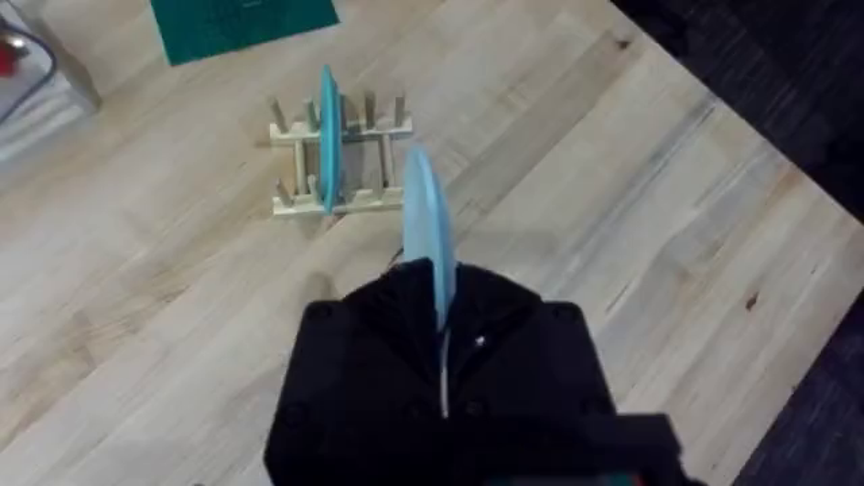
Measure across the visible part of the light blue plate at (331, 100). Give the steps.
Actual size ≈ 9.8 cm
Edge pixels: (329, 213), (332, 77)
Apparent size = √((332 - 329)² + (213 - 77)²) = 136 px
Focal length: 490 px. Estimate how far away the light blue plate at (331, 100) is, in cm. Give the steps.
Depth = focal length × actual size / apparent size = 490 × 9.8 / 136 = 35.3 cm
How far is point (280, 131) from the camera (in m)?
0.432
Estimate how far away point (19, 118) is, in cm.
39.8
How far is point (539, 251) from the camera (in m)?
0.453
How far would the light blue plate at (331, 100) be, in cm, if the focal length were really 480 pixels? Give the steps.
Depth = focal length × actual size / apparent size = 480 × 9.8 / 136 = 34.6 cm
